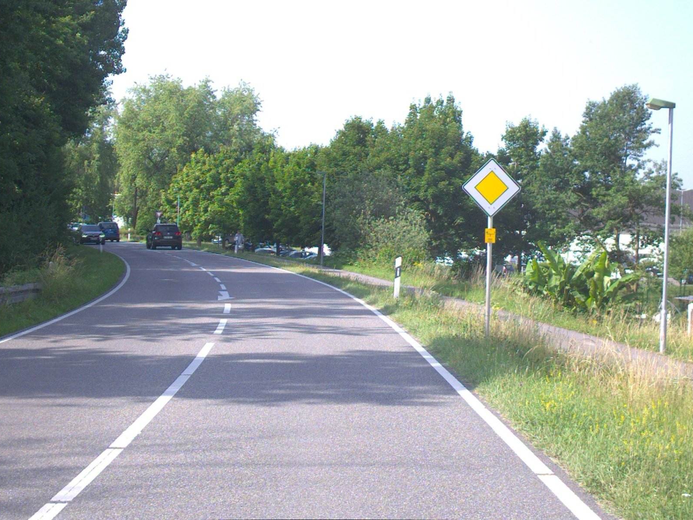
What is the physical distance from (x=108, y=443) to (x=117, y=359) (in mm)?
7950

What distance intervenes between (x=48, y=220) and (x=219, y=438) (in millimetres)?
31849

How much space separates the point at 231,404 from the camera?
46.7 ft

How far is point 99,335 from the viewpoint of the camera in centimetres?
2428

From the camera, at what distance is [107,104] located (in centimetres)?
7022

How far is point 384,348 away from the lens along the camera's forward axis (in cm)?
2194

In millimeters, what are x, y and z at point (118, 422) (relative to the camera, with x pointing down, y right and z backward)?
(1385, -1960, -12728)

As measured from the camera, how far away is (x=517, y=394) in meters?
14.0

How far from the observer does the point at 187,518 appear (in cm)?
843

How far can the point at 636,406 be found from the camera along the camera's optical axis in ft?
43.7

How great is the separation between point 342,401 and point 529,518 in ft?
20.1

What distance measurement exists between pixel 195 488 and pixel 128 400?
16.8 ft

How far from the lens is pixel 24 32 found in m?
43.9

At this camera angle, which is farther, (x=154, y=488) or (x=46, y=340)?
(x=46, y=340)

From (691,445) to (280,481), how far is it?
3.21 meters

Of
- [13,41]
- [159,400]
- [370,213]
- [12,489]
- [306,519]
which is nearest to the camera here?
[306,519]

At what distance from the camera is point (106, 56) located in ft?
237

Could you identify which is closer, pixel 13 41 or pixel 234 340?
pixel 234 340

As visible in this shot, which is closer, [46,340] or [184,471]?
[184,471]

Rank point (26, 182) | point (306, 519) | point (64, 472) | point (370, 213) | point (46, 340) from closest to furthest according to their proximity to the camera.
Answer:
point (306, 519) → point (64, 472) → point (46, 340) → point (26, 182) → point (370, 213)

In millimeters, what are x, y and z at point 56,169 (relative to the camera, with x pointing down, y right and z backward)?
(-3289, -10560, -53963)

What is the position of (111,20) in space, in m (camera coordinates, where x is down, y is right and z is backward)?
(-11.09, -10.97, -69.07)

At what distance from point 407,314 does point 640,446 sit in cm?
1821
